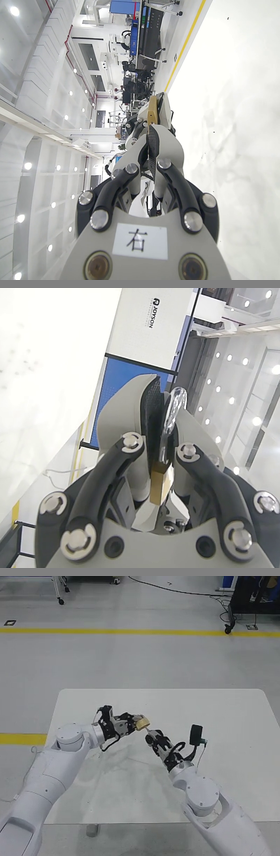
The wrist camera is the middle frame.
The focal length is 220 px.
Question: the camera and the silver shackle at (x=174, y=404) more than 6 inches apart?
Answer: Nope

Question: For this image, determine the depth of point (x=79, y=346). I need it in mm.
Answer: 427 millimeters

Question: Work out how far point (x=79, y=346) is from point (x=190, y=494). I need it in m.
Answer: 0.407 meters

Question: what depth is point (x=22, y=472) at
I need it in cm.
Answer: 39.1 centimeters

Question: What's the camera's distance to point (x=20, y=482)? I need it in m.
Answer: 0.397 meters

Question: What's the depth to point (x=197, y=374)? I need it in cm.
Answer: 856.9 centimeters

